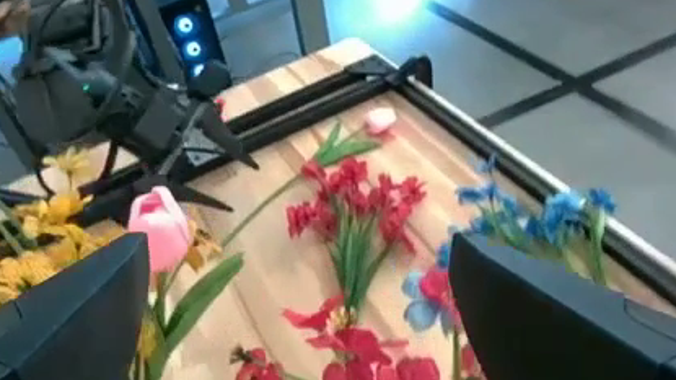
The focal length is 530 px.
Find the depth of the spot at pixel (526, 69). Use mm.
about 2190 mm
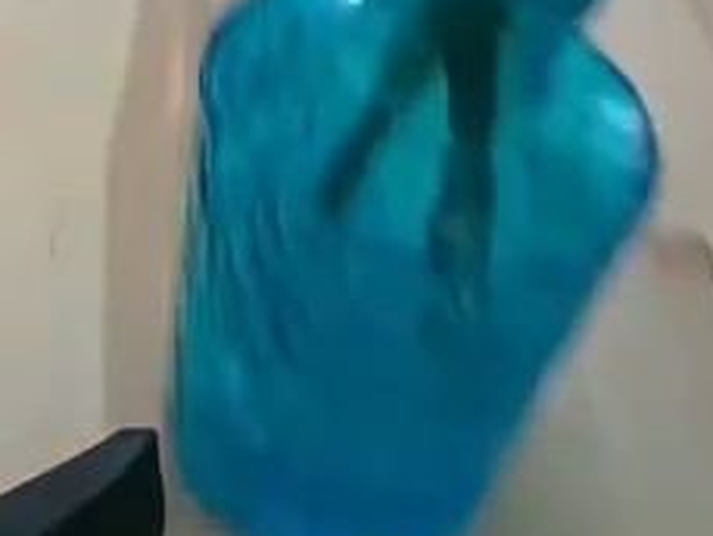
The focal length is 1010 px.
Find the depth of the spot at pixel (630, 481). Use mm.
about 198 mm
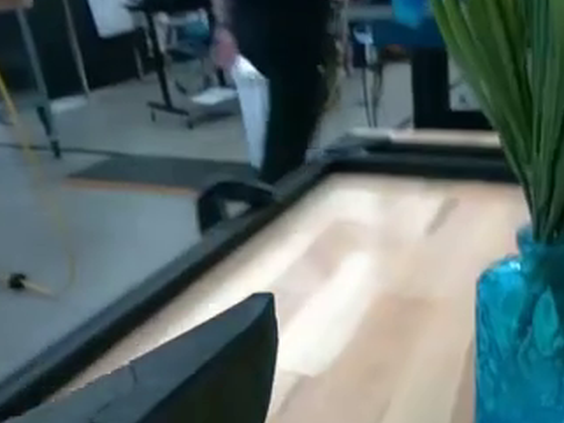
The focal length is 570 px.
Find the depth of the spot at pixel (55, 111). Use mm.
about 5101 mm
